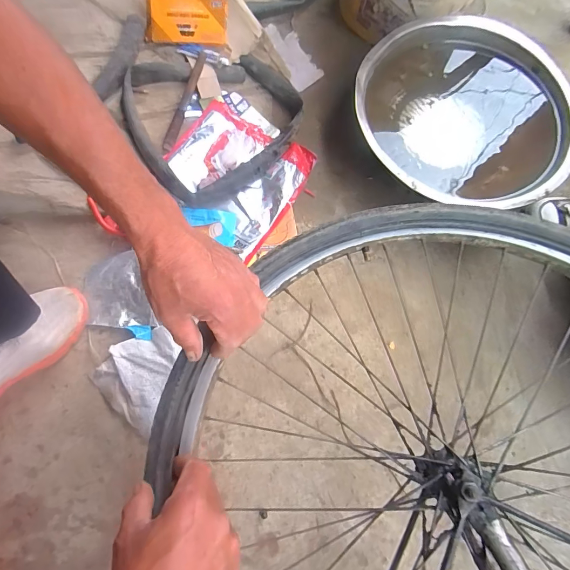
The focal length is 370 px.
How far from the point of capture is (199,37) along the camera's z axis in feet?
2.20

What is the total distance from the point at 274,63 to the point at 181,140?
0.945 feet

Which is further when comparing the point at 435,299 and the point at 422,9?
the point at 422,9

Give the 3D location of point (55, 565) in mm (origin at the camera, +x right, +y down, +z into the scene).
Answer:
(-295, 359, 469)

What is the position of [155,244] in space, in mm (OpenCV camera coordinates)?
(-107, -33, 300)

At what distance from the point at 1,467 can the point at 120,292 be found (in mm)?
279

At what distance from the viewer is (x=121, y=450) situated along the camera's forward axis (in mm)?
509

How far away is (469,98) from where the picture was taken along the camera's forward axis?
2.426 ft

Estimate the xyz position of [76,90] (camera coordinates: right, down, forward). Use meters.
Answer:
(-0.150, -0.140, 0.254)

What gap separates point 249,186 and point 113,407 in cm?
42.1

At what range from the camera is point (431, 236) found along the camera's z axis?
0.43 metres

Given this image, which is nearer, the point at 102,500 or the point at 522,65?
the point at 102,500

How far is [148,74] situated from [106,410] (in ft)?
1.86

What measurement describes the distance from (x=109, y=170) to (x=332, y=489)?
1.619 ft

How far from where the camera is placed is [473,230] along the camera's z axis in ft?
1.37

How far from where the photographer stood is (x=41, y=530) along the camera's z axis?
0.48 metres

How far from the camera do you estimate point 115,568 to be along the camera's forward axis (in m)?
0.26

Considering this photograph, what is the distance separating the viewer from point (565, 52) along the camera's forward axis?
2.991ft

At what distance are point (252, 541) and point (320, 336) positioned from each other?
289 millimetres

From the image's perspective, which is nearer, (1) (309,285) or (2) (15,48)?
(2) (15,48)

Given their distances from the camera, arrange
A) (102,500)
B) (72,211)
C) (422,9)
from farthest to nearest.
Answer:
(422,9)
(72,211)
(102,500)

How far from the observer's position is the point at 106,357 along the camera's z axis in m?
0.53

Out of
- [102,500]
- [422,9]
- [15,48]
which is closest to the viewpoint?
[15,48]
